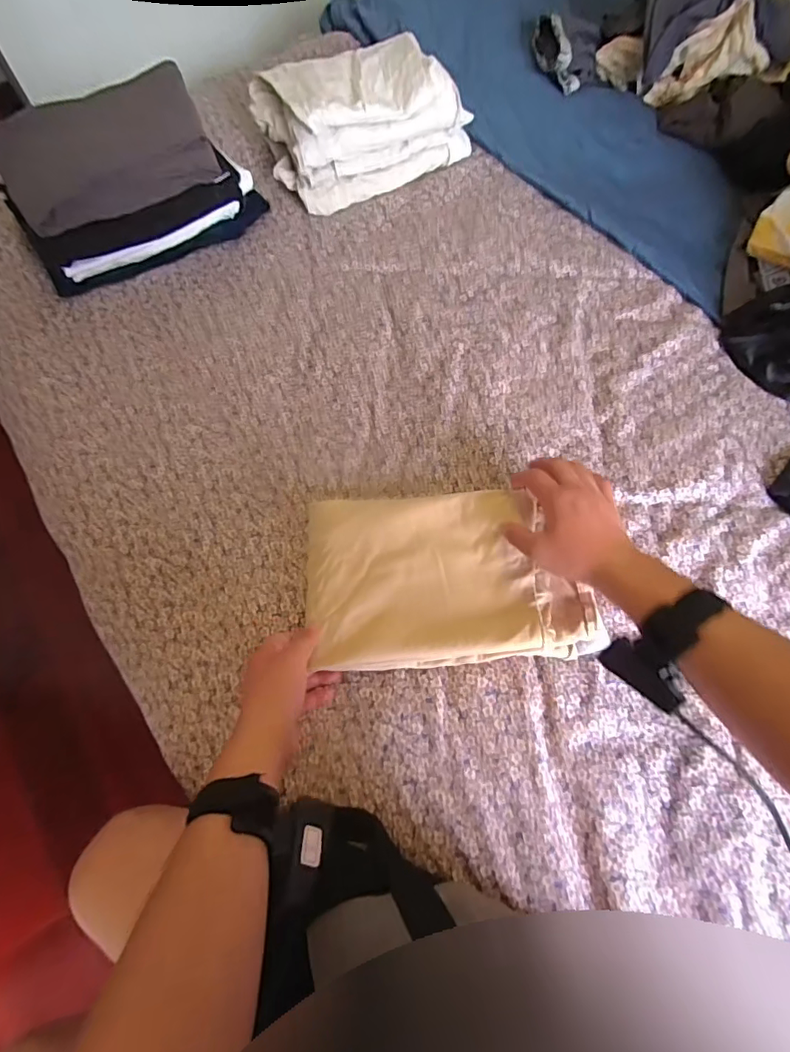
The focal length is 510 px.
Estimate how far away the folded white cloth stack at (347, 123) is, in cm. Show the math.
Endpoints: (273, 172), (461, 99)
Actual span ≈ 30.4 cm
Span in the image = √((461 - 273)² + (172 - 99)²) = 202 px
Distance = focal length × actual span / span in the image = 510 × 30.4 / 202 = 76.8 cm
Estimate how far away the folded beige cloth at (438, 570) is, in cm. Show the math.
Endpoints: (305, 614), (595, 597)
Actual span ≈ 28.9 cm
Span in the image = √((595 - 305)² + (614 - 597)²) = 290 px
Distance = focal length × actual span / span in the image = 510 × 28.9 / 290 = 50.8 cm
